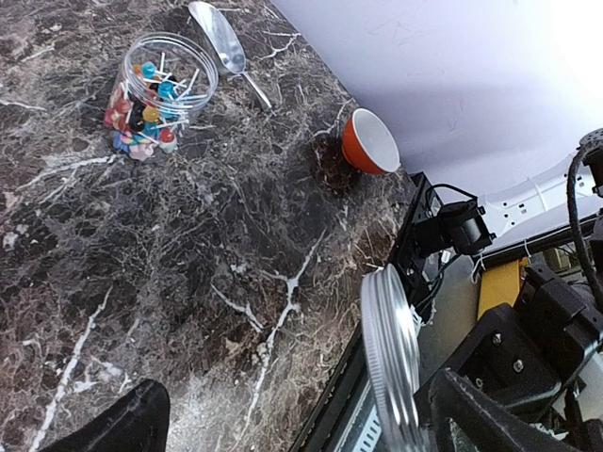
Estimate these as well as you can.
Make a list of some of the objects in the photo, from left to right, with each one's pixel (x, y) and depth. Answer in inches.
- colorful lollipop: [107, 118]; 10.2 in
- colorful lollipop: [122, 105]; 9.3 in
- colorful lollipop: [137, 124]; 9.6 in
- colorful lollipop: [148, 70]; 9.9 in
- colorful lollipop: [150, 114]; 9.7 in
- colorful lollipop: [150, 129]; 10.1 in
- clear jar: [163, 82]; 9.8 in
- colorful lollipop: [165, 88]; 9.8 in
- colorful lollipop: [166, 136]; 10.7 in
- metal scoop: [218, 29]; 13.6 in
- orange cup: [368, 145]; 20.5 in

